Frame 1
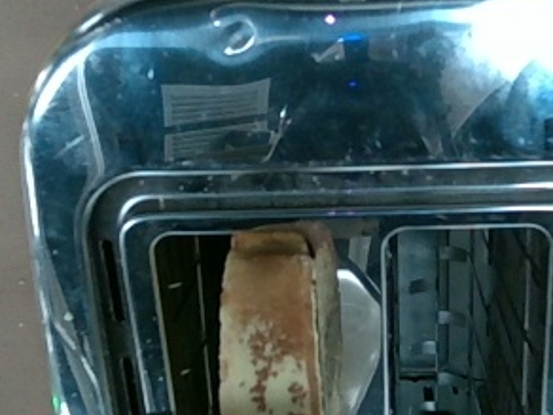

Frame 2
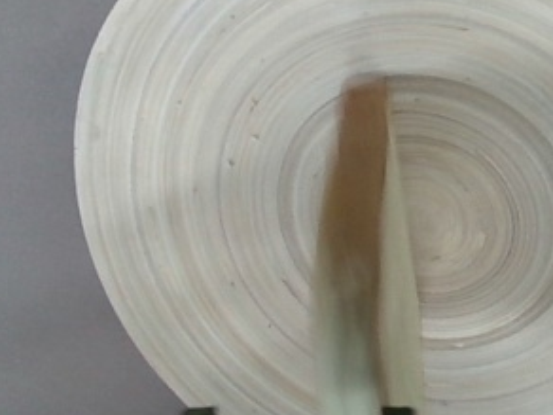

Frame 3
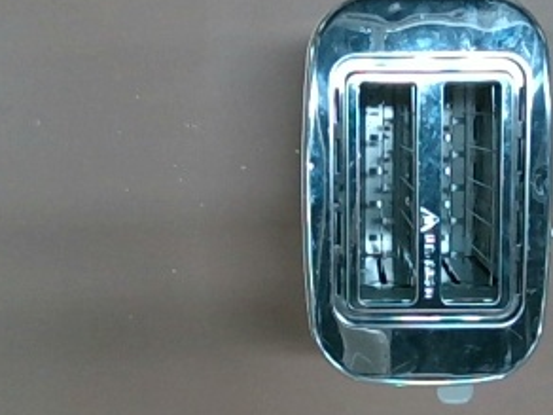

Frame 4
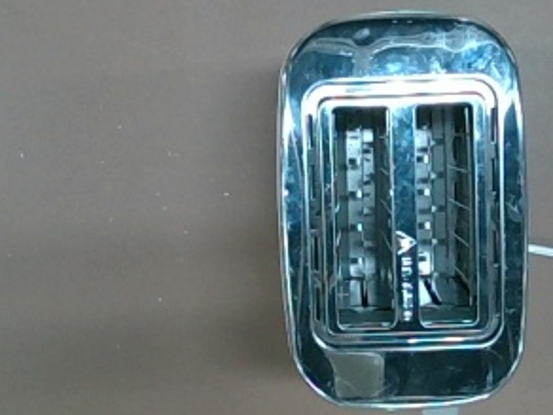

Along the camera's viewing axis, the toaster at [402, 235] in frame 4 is 45 cm out.
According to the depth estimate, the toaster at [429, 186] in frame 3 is 45 cm from the camera.
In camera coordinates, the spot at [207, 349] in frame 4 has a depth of 66 cm.
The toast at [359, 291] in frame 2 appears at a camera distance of 18 cm.
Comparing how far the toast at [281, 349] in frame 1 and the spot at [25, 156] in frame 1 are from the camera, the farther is the spot at [25, 156] in frame 1.
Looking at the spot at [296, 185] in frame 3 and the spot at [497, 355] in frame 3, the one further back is the spot at [296, 185] in frame 3.
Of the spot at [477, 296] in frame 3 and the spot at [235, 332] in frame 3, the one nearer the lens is the spot at [477, 296] in frame 3.
